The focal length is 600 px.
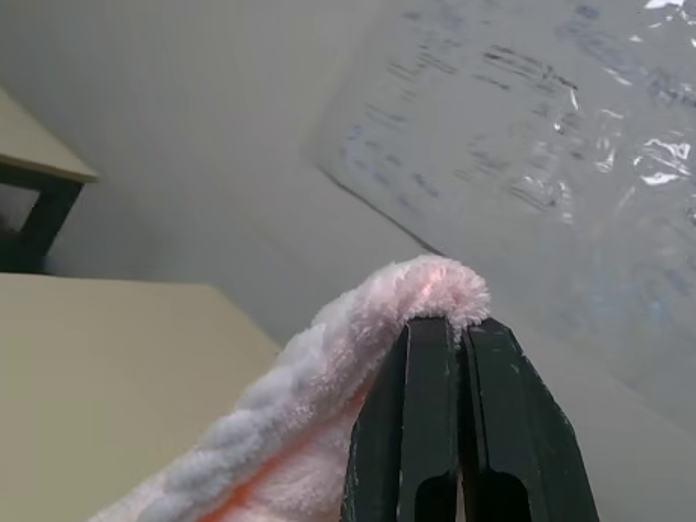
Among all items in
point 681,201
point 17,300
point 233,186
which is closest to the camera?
point 17,300

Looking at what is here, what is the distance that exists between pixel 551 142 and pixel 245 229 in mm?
835

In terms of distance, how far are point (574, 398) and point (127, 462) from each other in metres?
0.939

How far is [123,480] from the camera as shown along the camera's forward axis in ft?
1.925

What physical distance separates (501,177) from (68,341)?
0.923 m

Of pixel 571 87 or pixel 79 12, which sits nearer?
pixel 571 87

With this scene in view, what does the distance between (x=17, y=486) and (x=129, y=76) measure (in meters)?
1.569

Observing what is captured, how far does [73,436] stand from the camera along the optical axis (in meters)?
0.603

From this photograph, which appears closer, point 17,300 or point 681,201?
point 17,300

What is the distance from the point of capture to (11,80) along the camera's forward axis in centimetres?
207.7

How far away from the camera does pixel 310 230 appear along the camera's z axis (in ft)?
5.084

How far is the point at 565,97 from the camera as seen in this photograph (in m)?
1.235

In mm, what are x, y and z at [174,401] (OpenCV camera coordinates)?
(-220, 180, 764)

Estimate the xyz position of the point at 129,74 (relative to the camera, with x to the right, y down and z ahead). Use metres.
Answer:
(-0.657, -0.560, 1.838)

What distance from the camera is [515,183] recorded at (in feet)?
4.213

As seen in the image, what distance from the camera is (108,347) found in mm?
789

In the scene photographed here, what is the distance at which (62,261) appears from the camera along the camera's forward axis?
2001mm

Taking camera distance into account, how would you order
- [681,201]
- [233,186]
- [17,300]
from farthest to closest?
[233,186] → [681,201] → [17,300]

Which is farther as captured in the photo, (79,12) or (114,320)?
(79,12)

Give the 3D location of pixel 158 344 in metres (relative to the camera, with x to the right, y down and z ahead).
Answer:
(-0.275, 0.122, 0.874)

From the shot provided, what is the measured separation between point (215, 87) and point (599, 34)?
1.014 metres

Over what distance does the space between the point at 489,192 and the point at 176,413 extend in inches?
33.49

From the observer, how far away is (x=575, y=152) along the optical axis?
122.5 centimetres
